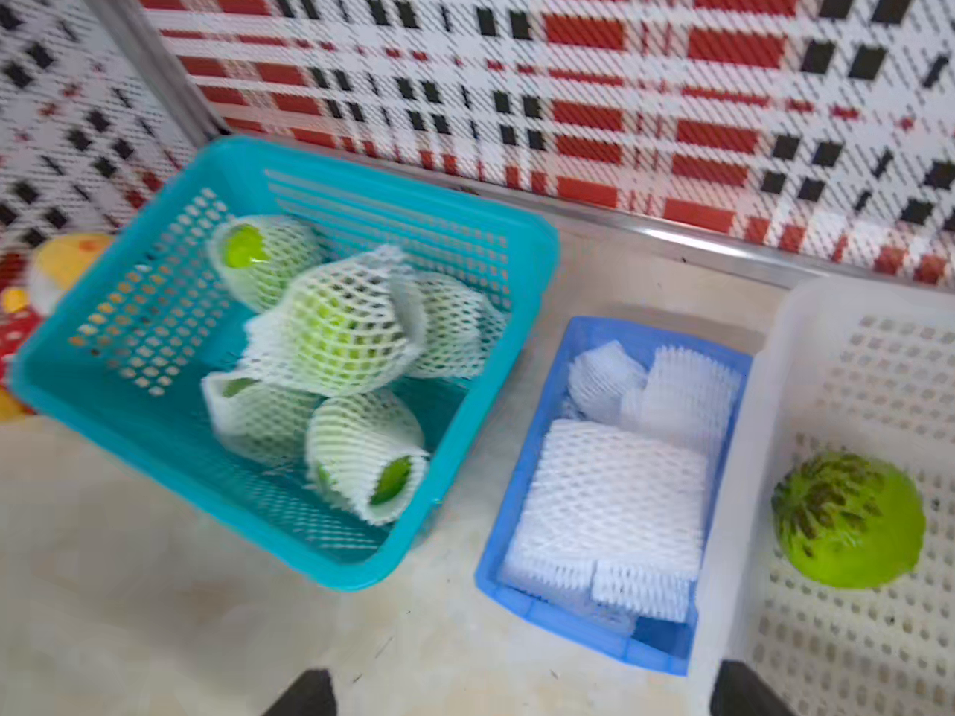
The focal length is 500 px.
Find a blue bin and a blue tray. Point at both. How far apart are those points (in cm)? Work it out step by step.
Blue bin: at (143, 328), depth ≈ 43.0 cm
Blue tray: at (629, 647), depth ≈ 27.3 cm
Difference across the image ≈ 42.6 cm
Depth difference = 43.0 - 27.3 = 15.7 cm
Total distance = √(difference across the image² + depth difference²) = √(42.6² + 15.7²) = 45.4 cm
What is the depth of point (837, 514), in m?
0.269
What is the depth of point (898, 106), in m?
0.345
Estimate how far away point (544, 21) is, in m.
0.397
